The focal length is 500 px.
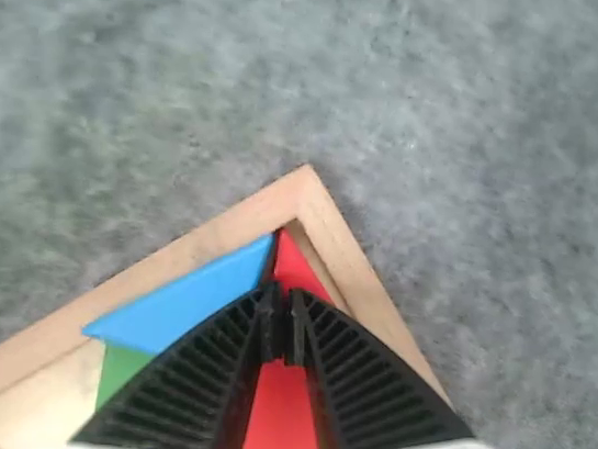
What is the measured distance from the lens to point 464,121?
132 mm

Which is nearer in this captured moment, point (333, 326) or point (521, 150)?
point (333, 326)

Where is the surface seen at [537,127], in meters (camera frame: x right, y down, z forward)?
(0.064, -0.026, 0.134)

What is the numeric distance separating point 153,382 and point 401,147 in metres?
0.08

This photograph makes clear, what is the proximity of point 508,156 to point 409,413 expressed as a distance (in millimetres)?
79

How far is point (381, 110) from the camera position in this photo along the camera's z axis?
130 mm

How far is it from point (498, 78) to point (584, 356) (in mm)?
83

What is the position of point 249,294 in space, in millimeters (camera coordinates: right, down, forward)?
(-11, 16, 116)

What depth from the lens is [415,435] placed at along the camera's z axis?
8.4 cm

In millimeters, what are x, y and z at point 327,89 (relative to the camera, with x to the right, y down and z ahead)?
(7, -35, 128)

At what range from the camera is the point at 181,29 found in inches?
4.86

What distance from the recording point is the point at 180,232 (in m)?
0.13

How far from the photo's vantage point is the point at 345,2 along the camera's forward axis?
0.12 metres

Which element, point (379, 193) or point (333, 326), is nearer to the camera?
point (333, 326)

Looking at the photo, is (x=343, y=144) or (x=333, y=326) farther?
(x=343, y=144)

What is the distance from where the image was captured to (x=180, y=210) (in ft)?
0.42

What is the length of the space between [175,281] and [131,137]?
0.124 ft

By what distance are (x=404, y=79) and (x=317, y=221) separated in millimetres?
43

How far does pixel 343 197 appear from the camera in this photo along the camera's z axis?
13.2cm

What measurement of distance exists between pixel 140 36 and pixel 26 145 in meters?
0.04

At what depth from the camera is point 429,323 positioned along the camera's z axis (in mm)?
139
